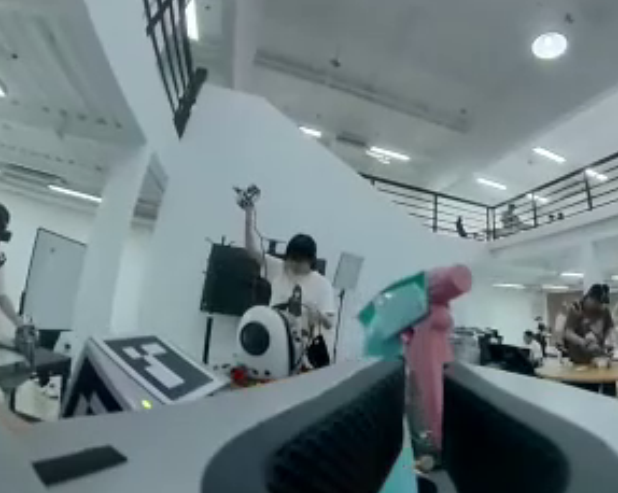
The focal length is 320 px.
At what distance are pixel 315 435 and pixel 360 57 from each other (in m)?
5.132

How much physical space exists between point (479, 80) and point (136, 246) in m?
4.917

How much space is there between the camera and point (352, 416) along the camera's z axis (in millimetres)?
89

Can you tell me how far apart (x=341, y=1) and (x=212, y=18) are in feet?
5.630

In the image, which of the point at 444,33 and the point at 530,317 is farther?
the point at 530,317

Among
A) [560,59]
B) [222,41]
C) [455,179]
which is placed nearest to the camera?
[560,59]

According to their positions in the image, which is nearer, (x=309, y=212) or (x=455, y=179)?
(x=309, y=212)

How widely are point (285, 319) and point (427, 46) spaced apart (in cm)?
401.9

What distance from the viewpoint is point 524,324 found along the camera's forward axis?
4.663 meters

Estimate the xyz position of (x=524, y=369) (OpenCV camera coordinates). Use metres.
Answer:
(1.761, 1.149, 2.342)

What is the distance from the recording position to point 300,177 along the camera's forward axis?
11.616 feet

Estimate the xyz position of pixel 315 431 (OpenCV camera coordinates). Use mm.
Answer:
(-1, 46, 80)

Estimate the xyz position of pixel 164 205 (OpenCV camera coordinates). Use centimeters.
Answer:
(-144.1, -37.1, 333.2)

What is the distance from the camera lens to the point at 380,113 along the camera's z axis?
5239mm

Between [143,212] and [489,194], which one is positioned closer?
[143,212]

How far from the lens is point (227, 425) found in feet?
0.257

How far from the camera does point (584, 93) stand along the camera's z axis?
3297mm

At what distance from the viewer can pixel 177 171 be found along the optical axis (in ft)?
11.190

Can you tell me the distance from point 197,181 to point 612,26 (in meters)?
5.271

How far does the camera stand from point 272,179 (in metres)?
3.496

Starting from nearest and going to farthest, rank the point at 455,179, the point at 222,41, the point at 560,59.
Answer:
the point at 560,59, the point at 222,41, the point at 455,179

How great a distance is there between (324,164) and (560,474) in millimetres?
3685

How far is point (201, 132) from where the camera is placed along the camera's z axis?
3521 mm
